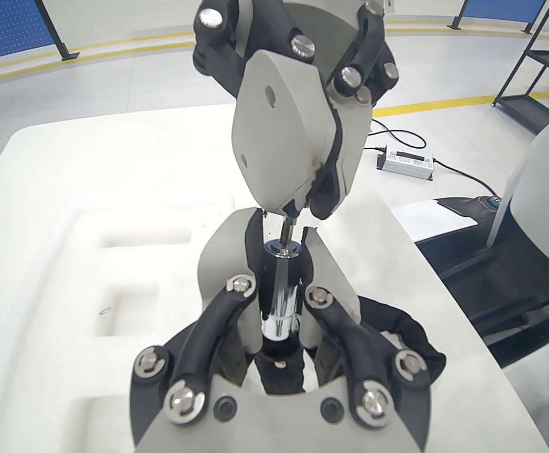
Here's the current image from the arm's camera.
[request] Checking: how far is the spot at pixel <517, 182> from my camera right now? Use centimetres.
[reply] It's about 38.5 centimetres away.
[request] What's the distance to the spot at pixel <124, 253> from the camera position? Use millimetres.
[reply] Maybe 268 millimetres.
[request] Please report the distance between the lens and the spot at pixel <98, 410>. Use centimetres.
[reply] Depth: 18.4 centimetres.
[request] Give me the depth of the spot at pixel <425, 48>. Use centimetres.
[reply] It's about 260.2 centimetres away.
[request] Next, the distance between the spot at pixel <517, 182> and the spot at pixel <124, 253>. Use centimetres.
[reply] About 58.1 centimetres.
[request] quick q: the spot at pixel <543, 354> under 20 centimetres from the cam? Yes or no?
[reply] no
